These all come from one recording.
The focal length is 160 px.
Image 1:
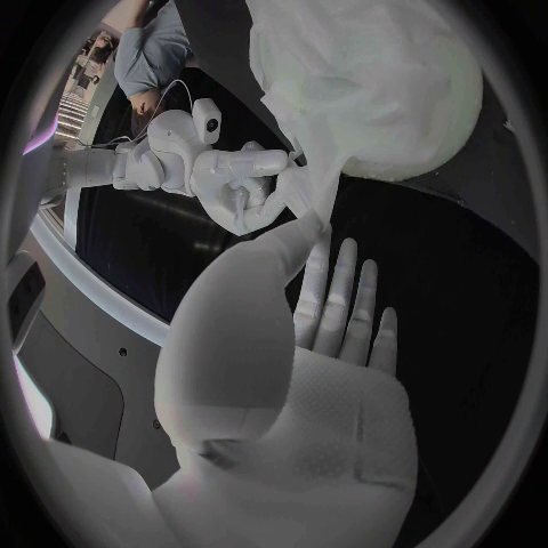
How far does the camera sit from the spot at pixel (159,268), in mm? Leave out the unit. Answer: 1062
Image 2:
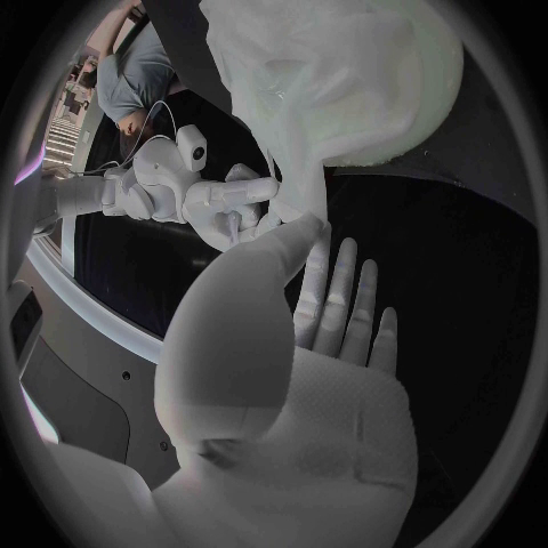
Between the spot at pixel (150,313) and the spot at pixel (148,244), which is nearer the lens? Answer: spot at pixel (148,244)
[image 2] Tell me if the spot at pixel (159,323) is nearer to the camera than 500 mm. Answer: no
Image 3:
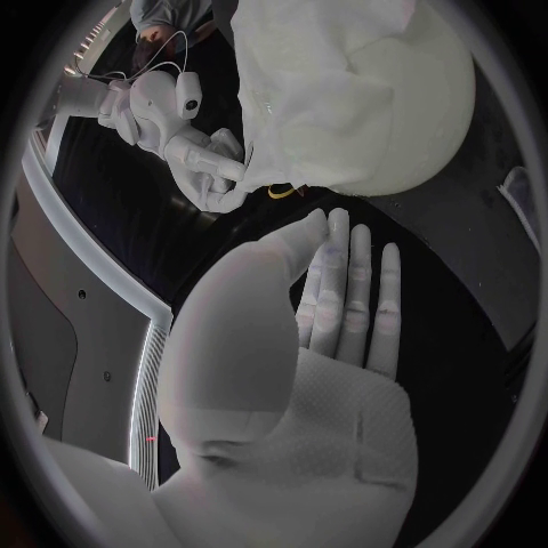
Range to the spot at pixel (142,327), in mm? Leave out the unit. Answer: 1041
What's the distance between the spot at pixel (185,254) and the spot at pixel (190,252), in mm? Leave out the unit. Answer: 42
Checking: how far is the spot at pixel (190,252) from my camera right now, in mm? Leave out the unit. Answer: 1190
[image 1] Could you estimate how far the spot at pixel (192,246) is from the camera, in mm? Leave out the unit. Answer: 1078
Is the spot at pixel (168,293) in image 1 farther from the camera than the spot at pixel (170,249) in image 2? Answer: yes
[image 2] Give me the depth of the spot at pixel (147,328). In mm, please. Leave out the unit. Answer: 1135
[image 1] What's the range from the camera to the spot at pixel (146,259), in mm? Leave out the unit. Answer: 1000
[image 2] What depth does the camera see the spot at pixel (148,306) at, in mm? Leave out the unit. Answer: 1070
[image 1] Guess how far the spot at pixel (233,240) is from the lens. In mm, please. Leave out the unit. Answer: 1140
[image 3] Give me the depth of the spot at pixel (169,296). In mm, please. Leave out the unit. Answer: 1346
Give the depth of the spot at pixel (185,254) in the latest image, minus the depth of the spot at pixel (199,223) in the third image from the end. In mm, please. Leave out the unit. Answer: 155
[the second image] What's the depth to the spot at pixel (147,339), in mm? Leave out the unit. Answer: 1089
